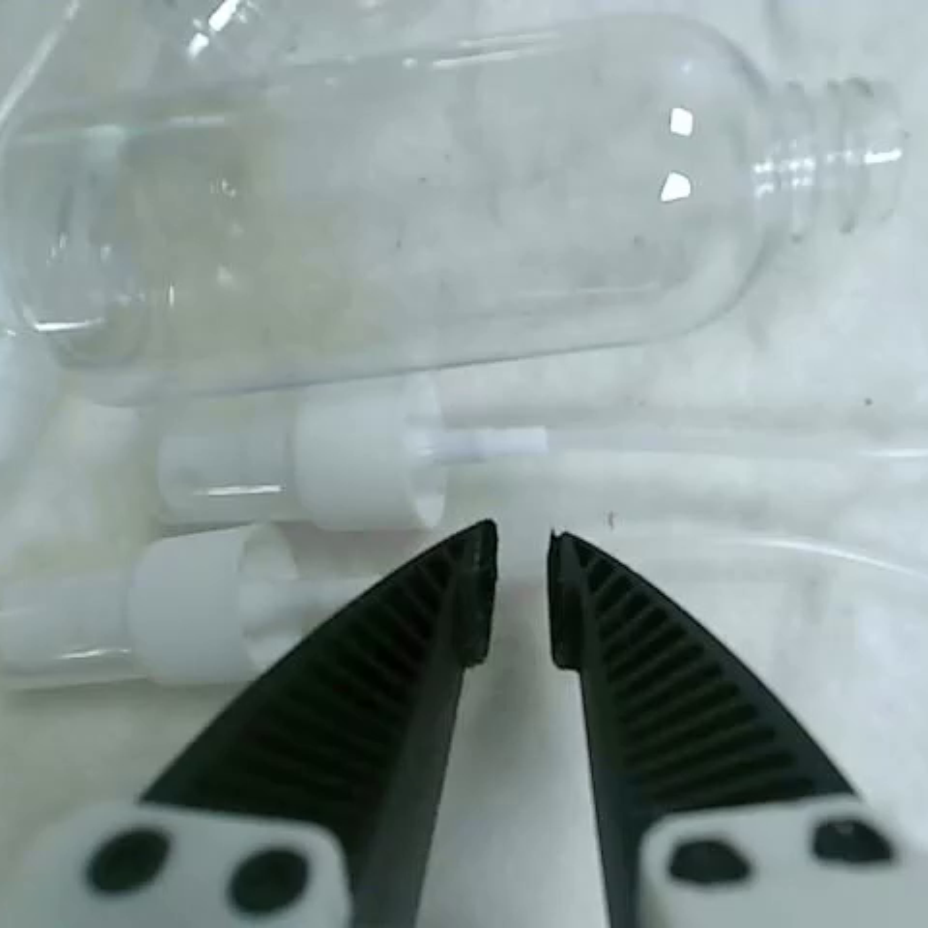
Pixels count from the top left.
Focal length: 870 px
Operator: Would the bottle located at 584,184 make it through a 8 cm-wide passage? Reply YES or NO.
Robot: YES
